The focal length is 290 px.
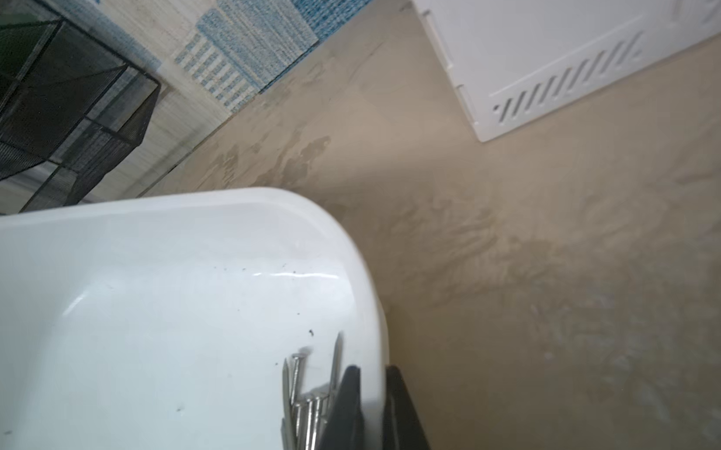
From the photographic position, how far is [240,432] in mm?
142

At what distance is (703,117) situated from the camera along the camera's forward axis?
4.26 inches

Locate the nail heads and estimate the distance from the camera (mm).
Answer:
[304, 407], 135 mm

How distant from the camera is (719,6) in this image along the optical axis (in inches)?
4.18

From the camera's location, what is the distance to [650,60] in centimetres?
12.3

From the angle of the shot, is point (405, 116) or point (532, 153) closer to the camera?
point (532, 153)

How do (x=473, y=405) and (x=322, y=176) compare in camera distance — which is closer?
(x=473, y=405)

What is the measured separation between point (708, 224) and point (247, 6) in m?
0.487

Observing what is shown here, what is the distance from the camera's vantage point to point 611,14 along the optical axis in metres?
0.110

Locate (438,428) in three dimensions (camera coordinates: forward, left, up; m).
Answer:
(0.120, -0.032, -0.077)

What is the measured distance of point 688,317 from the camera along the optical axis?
0.090m

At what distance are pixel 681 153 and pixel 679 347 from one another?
69 millimetres

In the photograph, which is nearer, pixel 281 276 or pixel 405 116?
pixel 281 276

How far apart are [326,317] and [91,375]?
0.140 m

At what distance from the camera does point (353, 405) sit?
0.077m

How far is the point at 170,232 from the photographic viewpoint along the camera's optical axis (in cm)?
14.9

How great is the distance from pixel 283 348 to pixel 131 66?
50.4 cm

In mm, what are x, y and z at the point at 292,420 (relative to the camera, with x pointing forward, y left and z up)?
(135, 30, -82)
